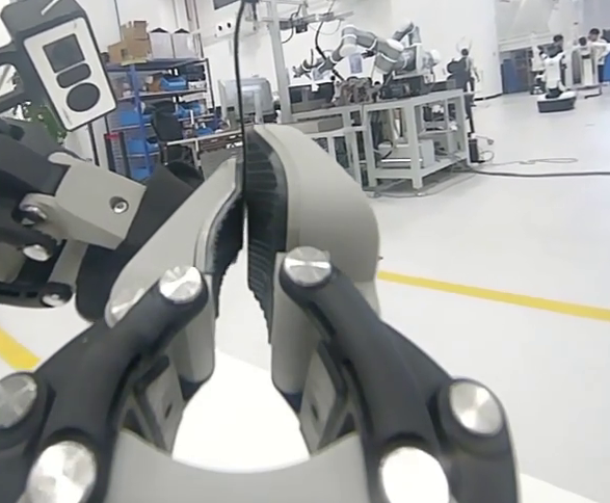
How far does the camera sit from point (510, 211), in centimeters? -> 336 cm
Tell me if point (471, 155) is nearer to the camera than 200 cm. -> no
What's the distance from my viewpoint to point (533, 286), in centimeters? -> 231 cm
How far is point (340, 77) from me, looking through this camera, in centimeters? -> 449 cm
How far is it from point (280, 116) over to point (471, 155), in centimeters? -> 198 cm
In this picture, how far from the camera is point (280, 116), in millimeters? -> 4684 mm
